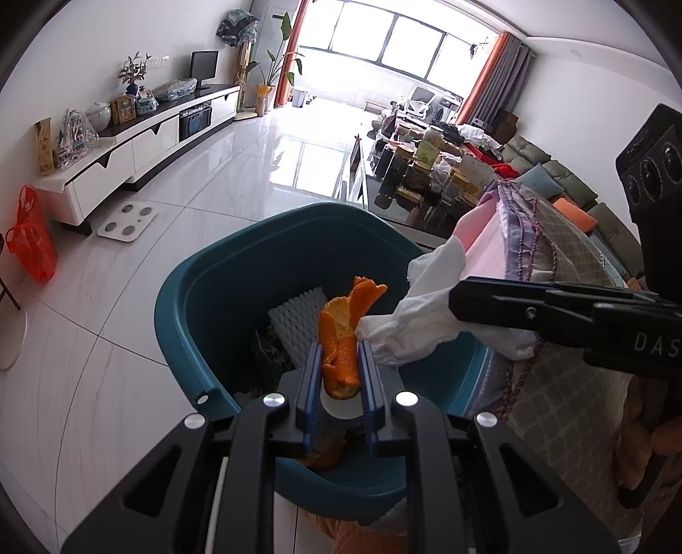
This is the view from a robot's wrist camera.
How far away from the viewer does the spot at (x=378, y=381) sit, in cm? The depth is 9.0 cm.
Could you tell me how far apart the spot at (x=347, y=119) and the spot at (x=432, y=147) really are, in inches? Approximately 105.4 in.
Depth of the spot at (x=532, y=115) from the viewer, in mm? 2086 mm.
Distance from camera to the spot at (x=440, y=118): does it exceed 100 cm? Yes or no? Yes.
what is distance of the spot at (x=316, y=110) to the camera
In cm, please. About 311.3 cm.
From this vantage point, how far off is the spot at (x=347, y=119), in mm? Estimated at 3086 mm.
